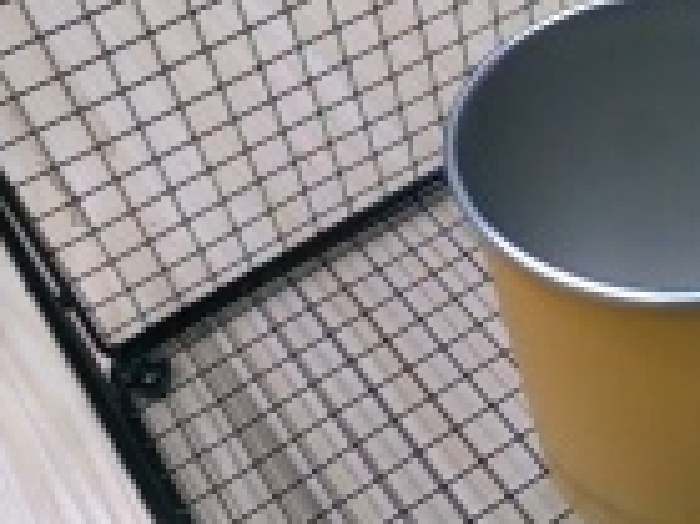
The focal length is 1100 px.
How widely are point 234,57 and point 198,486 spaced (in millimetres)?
204

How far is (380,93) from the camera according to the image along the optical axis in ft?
1.37

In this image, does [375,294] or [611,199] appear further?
[375,294]

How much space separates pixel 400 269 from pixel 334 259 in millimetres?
22

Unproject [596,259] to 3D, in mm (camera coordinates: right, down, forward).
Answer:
(62, -1, 275)

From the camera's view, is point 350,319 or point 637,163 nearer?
point 637,163

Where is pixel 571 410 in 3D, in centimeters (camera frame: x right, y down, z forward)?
(4.6, 3.1, 22.6)

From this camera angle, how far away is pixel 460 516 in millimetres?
289

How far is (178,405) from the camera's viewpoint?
332mm

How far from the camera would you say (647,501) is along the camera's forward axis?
0.25 meters

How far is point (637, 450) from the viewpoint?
0.23 metres

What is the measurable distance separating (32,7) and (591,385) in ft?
1.24

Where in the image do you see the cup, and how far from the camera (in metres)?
[682,269], 0.276 metres

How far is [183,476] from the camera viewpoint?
316 mm

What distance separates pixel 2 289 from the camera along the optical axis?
384 millimetres

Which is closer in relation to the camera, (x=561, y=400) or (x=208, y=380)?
(x=561, y=400)

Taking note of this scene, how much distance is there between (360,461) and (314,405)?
2.5cm

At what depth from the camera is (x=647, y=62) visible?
0.24 meters
